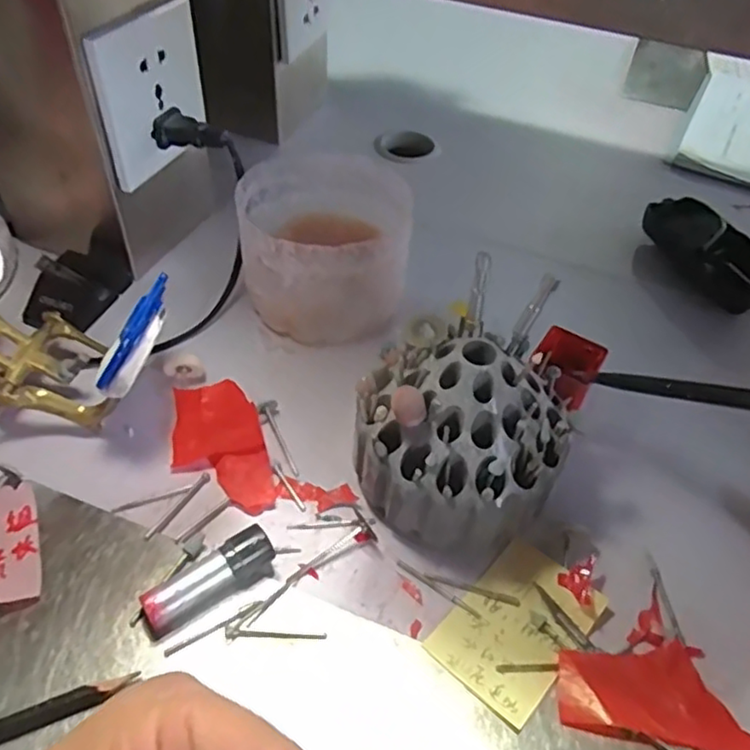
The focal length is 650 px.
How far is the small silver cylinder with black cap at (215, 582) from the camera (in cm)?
28.8
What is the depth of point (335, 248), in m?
0.376
